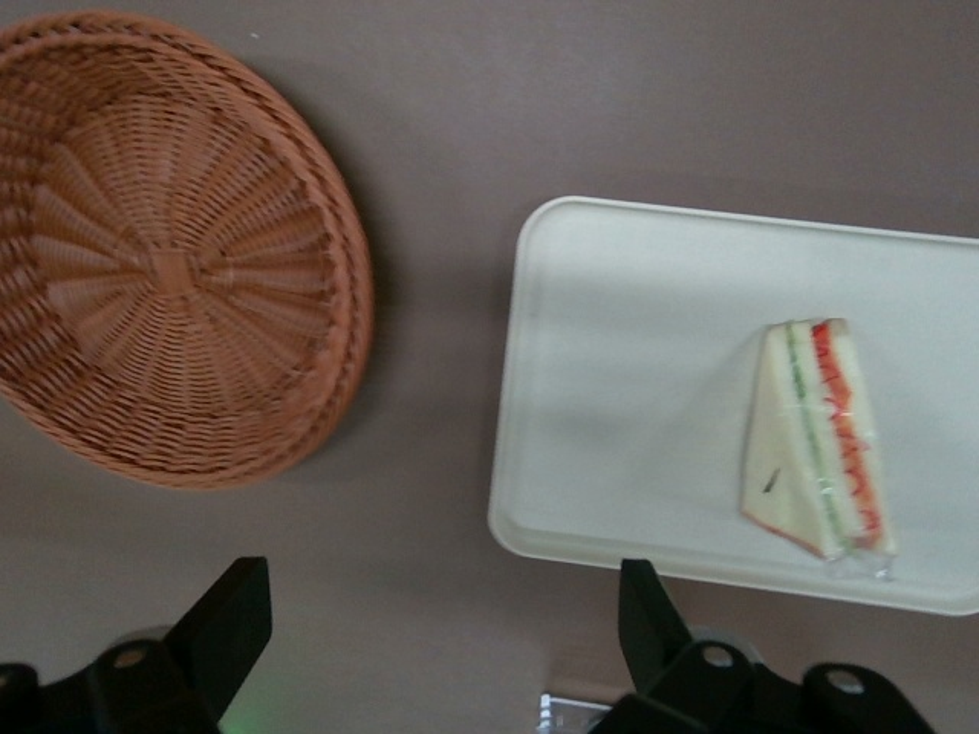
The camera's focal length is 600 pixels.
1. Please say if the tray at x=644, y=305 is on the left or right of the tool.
right
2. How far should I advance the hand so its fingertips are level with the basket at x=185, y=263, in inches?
10.1
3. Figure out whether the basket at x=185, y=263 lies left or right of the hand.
left
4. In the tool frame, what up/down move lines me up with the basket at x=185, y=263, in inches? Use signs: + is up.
3.4
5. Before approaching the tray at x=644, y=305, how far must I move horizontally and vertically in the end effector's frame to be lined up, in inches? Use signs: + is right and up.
4.4, 2.3
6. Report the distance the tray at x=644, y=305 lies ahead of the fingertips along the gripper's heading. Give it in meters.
0.240
